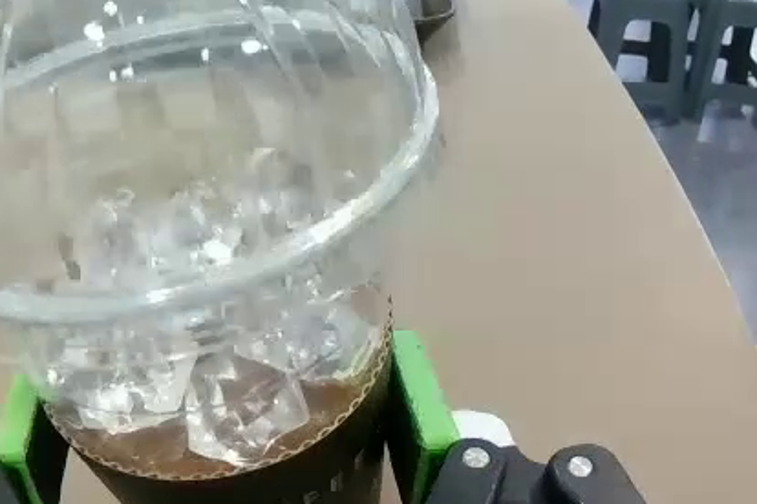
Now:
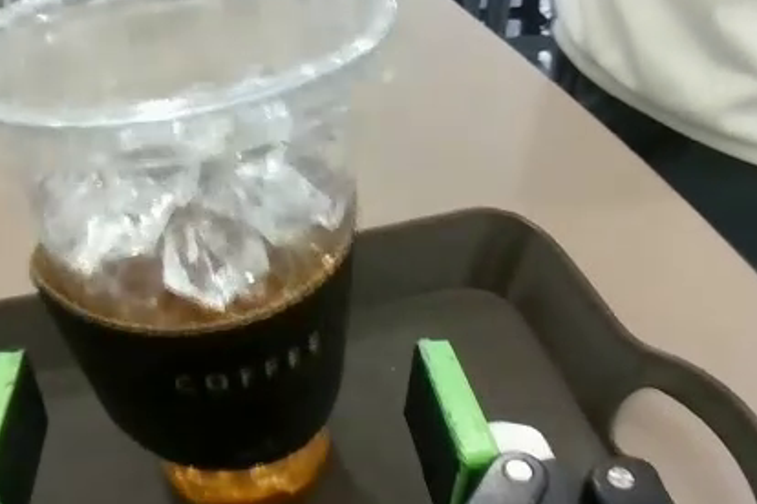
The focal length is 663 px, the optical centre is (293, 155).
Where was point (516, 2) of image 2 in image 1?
[727, 41]
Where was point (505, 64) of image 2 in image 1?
[751, 452]
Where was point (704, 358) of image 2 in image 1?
out of view
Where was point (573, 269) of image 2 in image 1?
out of view
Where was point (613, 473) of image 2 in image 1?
on the gripper
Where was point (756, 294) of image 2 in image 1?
out of view
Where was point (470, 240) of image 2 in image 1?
out of view
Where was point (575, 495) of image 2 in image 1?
on the gripper
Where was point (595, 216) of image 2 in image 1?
out of view
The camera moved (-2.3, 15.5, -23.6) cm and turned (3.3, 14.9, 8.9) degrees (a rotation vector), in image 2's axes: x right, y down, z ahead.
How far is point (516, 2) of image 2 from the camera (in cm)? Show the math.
In image 1: (727, 41)
Lens distortion: too large to triangulate
Depth by eye: about 240.4 cm
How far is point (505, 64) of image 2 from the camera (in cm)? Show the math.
In image 1: (751, 452)
Lens distortion: too large to triangulate
Depth by eye: about 44.1 cm
